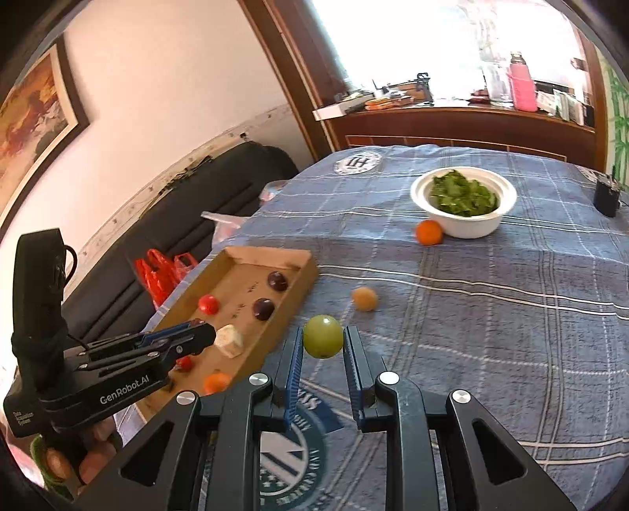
- Which side of the bowl near (468, 228) do I nudge, right or left, so it ends up farther from the middle of the image?
- Left
- If a claw at its widest opening fit the orange fruit near (429, 233) with no room to spare, could it pick up the bowl near (468, 228)?
- No
- Would cropping away the left half of the photo leave the bowl near (468, 228) in it?
- Yes
- Reading the picture like a line of English text, which of the orange fruit near (429, 233) or the green grape near (322, 330) would you reach first?
- The green grape
- Which would survive longer if the image were gradually cropped from the left: the orange fruit near (429, 233) or the green grape near (322, 330)?
- The orange fruit
